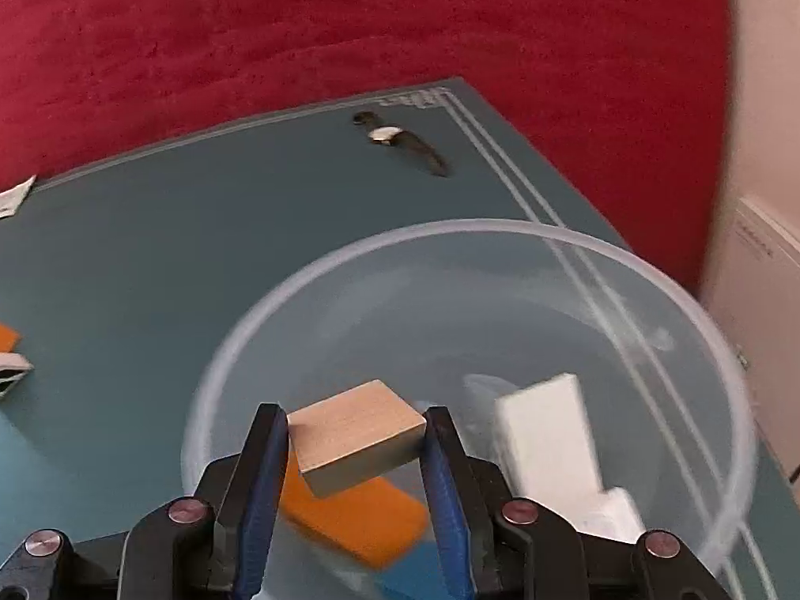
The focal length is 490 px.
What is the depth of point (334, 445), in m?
0.108
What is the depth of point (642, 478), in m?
0.160
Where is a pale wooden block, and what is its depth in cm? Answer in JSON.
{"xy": [355, 435], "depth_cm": 11.0}
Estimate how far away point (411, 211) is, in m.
0.349
